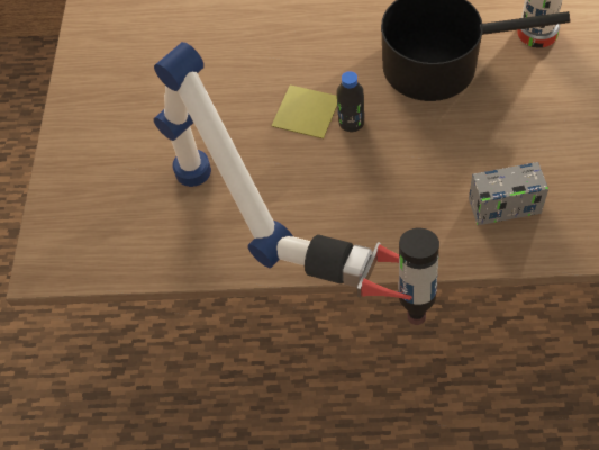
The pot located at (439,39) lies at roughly 1.78 meters from the camera.
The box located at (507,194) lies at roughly 1.48 meters from the camera.
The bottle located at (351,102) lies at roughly 1.61 meters from the camera.
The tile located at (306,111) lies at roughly 1.71 meters from the camera.
